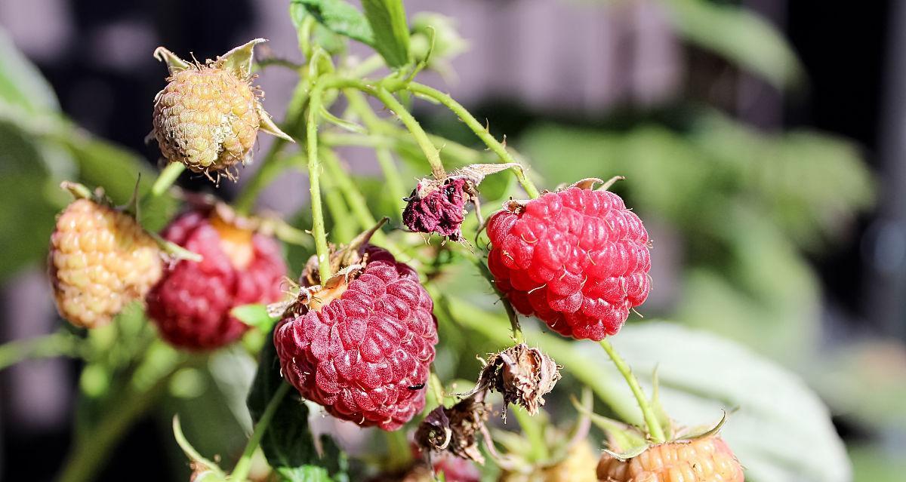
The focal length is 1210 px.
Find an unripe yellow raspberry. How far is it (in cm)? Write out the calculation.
Pixel: (210, 112)
Endpoints: (203, 173), (217, 57)
Size in pixels = √((217 − 203)² + (173 − 57)²) = 117 px
Physical size ≈ 1.4 cm
Distance = focal length × physical size / size in pixels = 1210 × 1.4 / 117 = 14.5 cm
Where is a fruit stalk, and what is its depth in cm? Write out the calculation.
Pixel: (316, 183)
Endpoints: (312, 89), (322, 279)
Size in pixels = √((322 − 312)² + (279 − 89)²) = 190 px
Physical size ≈ 2.3 cm
Distance = focal length × physical size / size in pixels = 1210 × 2.3 / 190 = 14.6 cm
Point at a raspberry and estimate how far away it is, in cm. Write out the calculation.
Pixel: (364, 345)
Endpoints: (331, 413), (400, 262)
Size in pixels = √((400 − 331)² + (413 − 262)²) = 166 px
Physical size ≈ 2.0 cm
Distance = focal length × physical size / size in pixels = 1210 × 2.0 / 166 = 14.6 cm
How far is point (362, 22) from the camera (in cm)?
16.6
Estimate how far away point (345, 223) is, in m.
0.172
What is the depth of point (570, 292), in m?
0.146
